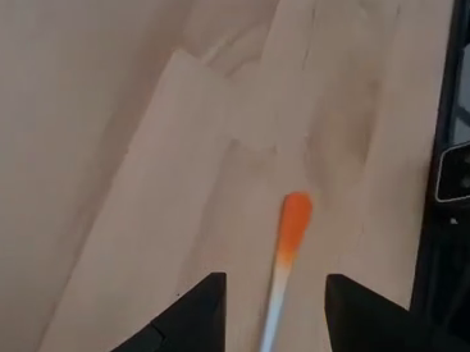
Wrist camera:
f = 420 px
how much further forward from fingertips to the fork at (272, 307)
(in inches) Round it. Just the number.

4

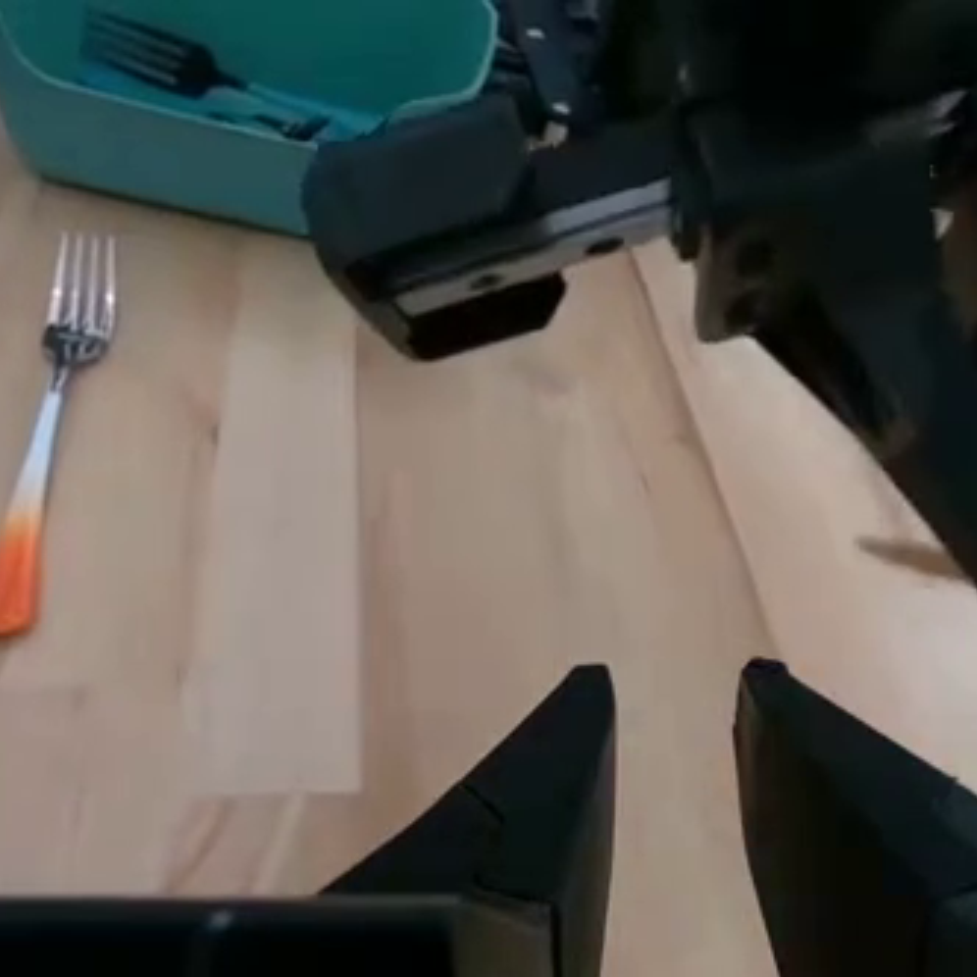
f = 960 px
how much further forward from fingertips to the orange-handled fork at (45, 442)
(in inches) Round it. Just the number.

8

